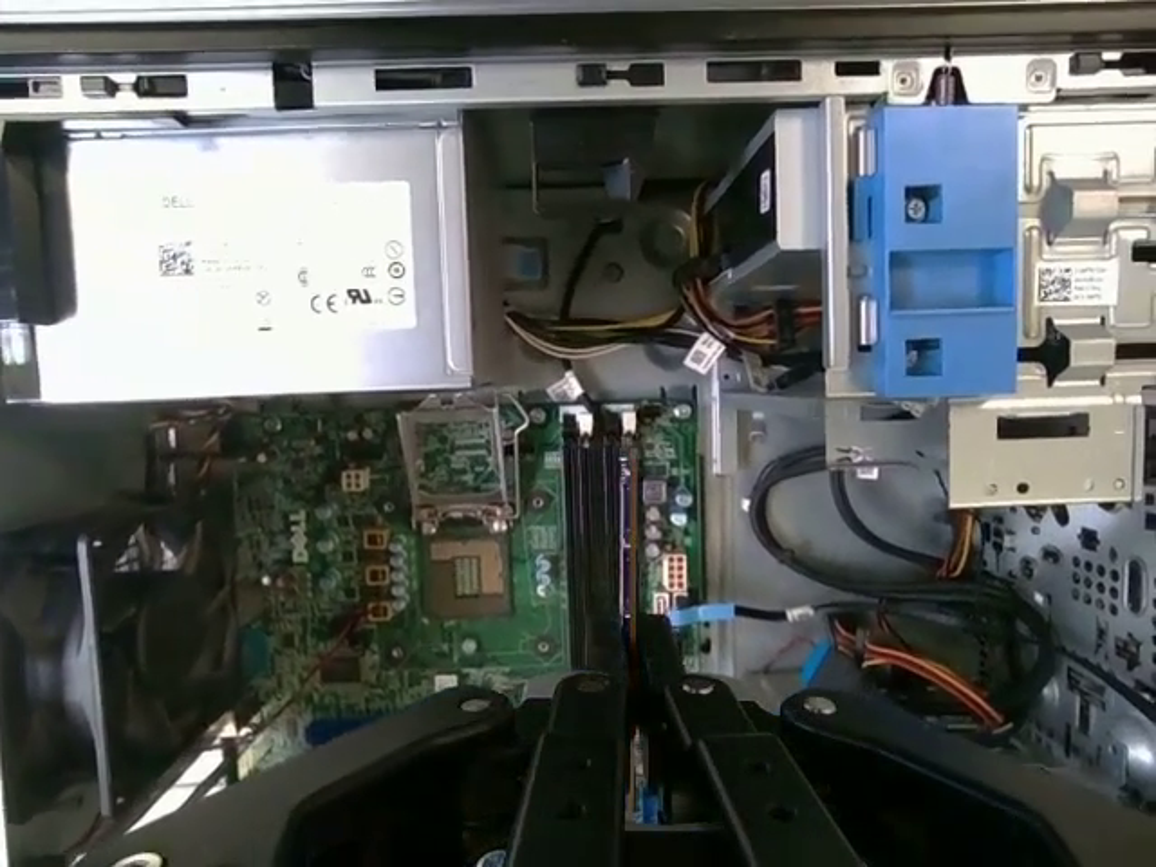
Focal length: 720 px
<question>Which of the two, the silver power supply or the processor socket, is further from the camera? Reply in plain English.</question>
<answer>In this photo, of the silver power supply and the processor socket, the more distant one is the processor socket.</answer>
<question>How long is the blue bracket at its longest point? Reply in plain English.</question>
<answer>End to end, the blue bracket spans about 0.081 m.</answer>
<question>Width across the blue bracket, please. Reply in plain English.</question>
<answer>The blue bracket measures 0.044 m across.</answer>
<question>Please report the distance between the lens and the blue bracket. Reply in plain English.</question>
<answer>The blue bracket is at a depth of 0.200 m.</answer>
